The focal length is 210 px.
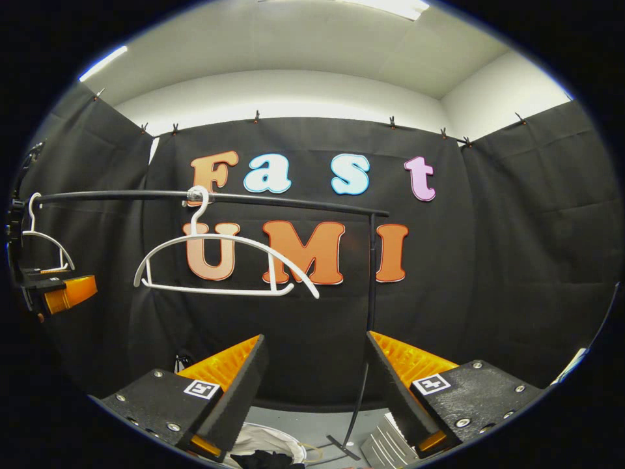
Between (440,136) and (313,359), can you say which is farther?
(440,136)

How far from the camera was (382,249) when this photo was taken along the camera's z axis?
96.8 cm

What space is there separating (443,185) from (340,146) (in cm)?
65.6

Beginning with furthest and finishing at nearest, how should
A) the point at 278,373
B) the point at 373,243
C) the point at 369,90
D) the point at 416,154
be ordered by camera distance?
the point at 369,90
the point at 416,154
the point at 278,373
the point at 373,243

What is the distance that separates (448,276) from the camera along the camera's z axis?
3.151 ft

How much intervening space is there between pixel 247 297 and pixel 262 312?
0.360ft

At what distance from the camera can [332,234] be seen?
0.958 meters

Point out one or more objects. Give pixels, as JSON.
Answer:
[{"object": "grey floor", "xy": [323, 426]}, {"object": "hamper", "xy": [269, 442]}]

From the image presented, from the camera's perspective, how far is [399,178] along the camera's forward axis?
39.78 inches

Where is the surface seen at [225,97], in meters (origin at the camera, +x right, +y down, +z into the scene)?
(-0.642, -1.155, 1.115)

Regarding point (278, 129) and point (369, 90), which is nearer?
point (278, 129)

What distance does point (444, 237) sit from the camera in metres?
0.983

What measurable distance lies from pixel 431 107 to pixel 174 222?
8.153 feet

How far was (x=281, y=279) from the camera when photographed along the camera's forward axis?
3.087 ft

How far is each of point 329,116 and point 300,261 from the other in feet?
3.302

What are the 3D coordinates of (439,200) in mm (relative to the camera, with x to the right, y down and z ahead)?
(716, -219, 1004)

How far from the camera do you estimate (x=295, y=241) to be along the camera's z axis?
950mm

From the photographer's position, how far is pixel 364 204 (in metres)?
0.992
